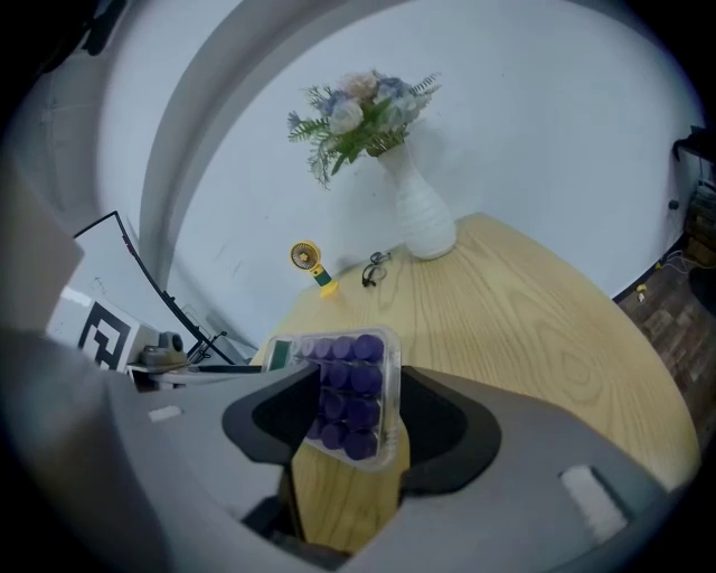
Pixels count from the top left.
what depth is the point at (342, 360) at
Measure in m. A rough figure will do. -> about 0.10 m
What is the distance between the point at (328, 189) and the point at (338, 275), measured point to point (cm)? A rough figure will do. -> about 24 cm
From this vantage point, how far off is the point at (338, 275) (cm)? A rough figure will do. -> about 50 cm
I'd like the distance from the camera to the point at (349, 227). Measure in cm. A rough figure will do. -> about 45 cm
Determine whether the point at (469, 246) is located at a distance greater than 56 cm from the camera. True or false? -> false
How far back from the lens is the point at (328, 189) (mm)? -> about 403 mm
